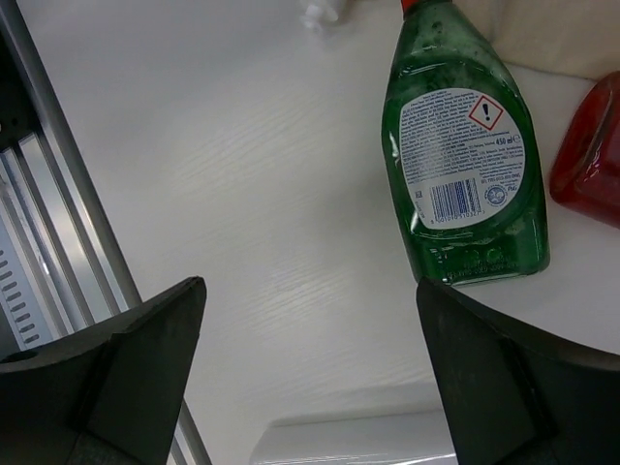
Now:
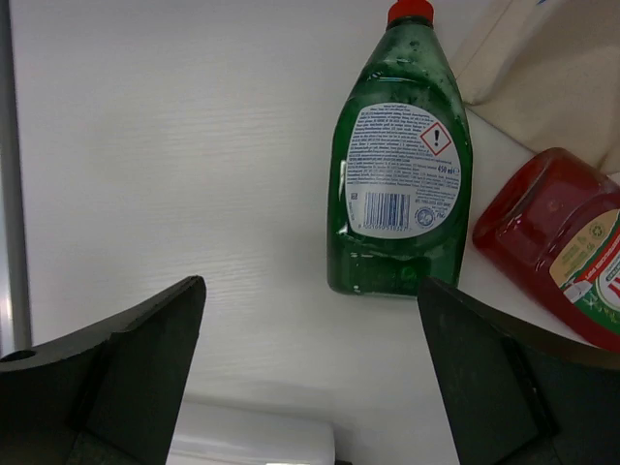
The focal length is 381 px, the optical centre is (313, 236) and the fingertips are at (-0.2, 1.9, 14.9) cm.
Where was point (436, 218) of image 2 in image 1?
[508, 192]
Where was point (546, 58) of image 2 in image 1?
out of view
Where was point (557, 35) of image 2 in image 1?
out of view
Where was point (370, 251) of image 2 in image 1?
[449, 243]
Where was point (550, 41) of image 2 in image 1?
out of view
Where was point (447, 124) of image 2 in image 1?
[493, 94]
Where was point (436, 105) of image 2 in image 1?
[477, 79]
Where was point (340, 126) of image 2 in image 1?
[386, 130]
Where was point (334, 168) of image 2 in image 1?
[392, 170]
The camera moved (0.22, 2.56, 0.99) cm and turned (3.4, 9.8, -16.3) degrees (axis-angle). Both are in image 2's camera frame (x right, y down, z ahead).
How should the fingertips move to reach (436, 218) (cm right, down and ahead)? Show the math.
Same point in image 1: (508, 192)
Lens distortion: small
Corrected for the turn = (508, 192) rotated by (-3.4, -9.8, 16.3) degrees = (433, 260)
Parallax in y = 260 − 218 = 42 px
Pixels from centre = 260 − 236 = 24 px
Depth = (focal length × move down − pixels from centre × move ahead) / parallax = (381 × 2.56 − 24 × 0.99) / 42 = (975.36 − 23.76) / 42 = 951.6 / 42 = 22.7 cm
Right of the camera = (x − centre x) × depth / focal length = (436 − 313) × 22.7 / 381 = 7.3 cm
Down from the camera = (y − centre y) × depth / focal length = (218 − 236) × 22.7 / 381 = -1.1 cm
From the fingertips = (right, down, depth) − fingertips = (7.3, -1.1, 22.7) − (-0.2, 1.9, 14.9) = (7.5, -3.0, 7.8) cm
Would closing now pinch that exact spot? no
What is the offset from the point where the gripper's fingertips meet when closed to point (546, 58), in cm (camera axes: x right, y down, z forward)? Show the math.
Same point in image 1: out of view, so can't triangulate
Depth ≈ 21.9 cm
Right of the camera ≈ 13.6 cm
Down from the camera ≈ -10.4 cm
From the fingertips = (right, down, depth) − fingertips = (13.6, -10.4, 21.9) − (-0.2, 1.9, 14.9) = (13.8, -12.3, 7.0) cm
Would closing now pinch that exact spot? no
